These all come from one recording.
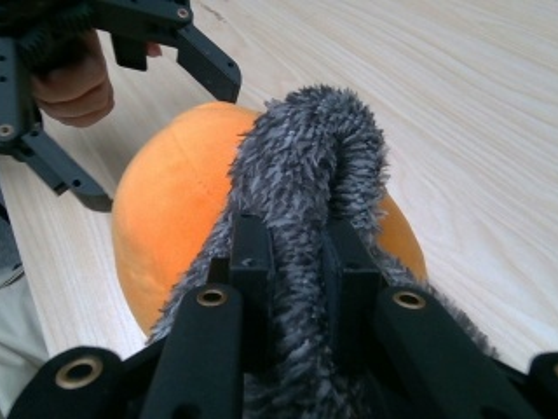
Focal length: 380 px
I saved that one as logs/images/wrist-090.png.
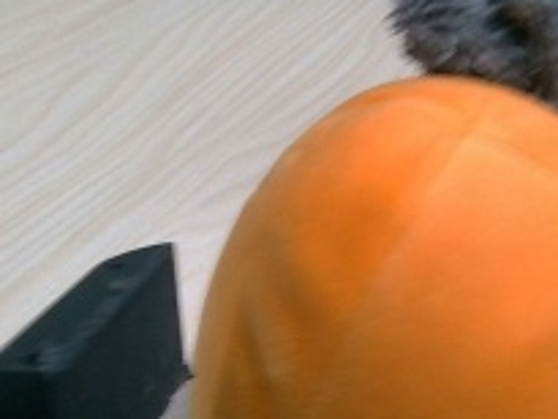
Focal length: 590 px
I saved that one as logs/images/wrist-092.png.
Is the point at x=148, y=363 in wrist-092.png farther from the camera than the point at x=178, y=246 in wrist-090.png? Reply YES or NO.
NO
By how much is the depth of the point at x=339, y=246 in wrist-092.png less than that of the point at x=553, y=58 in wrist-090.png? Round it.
0.21 meters
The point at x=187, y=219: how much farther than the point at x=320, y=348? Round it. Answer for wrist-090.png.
~0.04 meters
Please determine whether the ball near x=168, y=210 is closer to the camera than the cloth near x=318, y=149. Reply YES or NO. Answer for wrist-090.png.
NO
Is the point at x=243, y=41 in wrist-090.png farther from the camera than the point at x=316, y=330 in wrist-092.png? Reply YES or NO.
YES
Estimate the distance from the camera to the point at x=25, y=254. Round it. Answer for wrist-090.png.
~0.26 meters
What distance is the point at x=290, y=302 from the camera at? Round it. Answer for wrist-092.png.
~0.10 meters
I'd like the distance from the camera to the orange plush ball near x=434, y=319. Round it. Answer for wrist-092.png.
~0.09 meters
